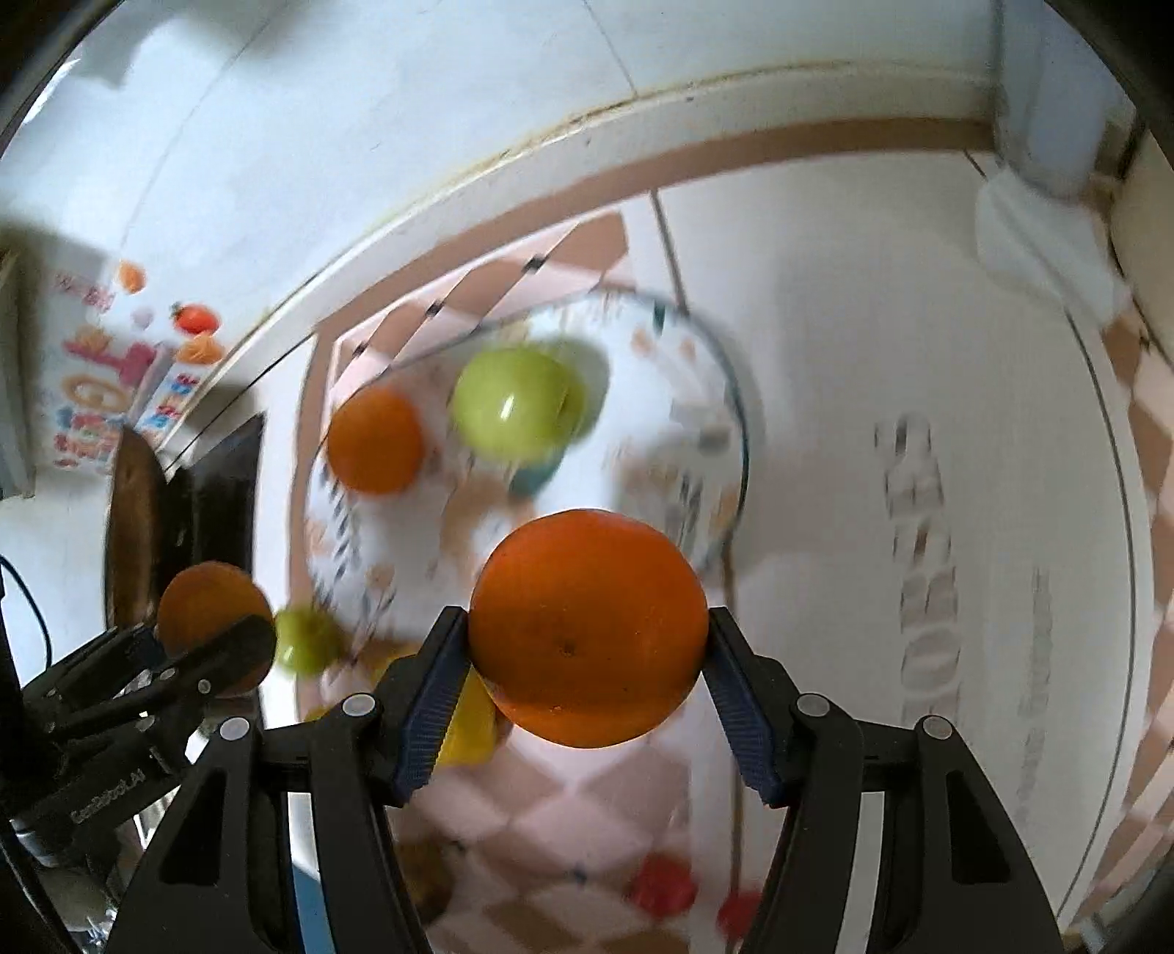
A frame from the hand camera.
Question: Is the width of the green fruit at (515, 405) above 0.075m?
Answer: No.

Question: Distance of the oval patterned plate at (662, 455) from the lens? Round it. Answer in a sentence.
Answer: It's about 0.19m away.

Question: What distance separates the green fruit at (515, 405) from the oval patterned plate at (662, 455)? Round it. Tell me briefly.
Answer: Estimated: 0.06m.

